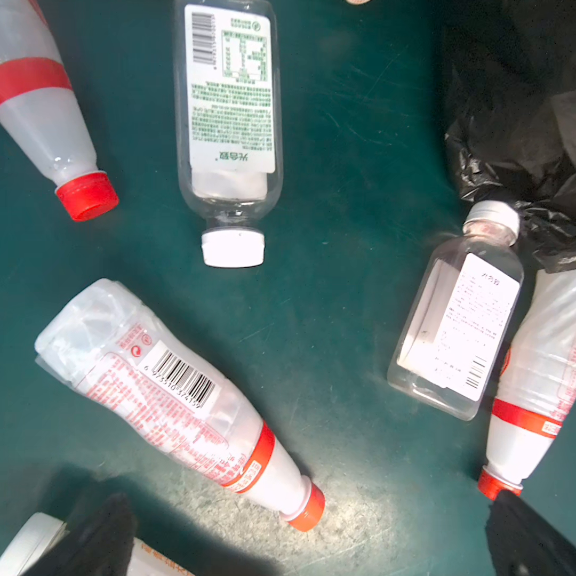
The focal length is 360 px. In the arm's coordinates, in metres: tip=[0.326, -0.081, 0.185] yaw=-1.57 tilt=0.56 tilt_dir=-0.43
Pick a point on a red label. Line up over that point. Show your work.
Red label: at (18, 76)
Going straight down, the gripper lands at: (243, 378)
Gap right in the picture ≈ -0.122 m
Gap up in the picture ≈ 0.161 m
Picture right, in the arm's axes = (cos(yaw), sin(yaw)) = (cos(-1.57), sin(-1.57)) = (0.001, -1.000)
Picture up, in the arm's axes = (-sin(yaw), cos(yaw)) = (1.000, 0.001)
Move = gap right × picture right + gap up × picture up = -0.122 × (0.001, -1.000) + 0.161 × (1.000, 0.001) = (0.161, 0.122) m
Target = tip + move = (0.326, -0.081) + (0.161, 0.122) = (0.487, 0.041) m
Length of the move = √(0.161² + 0.122²) = 0.202 m
Lined up before the move (within 0.02 m)? 0.202 ≥ 0.02, so no
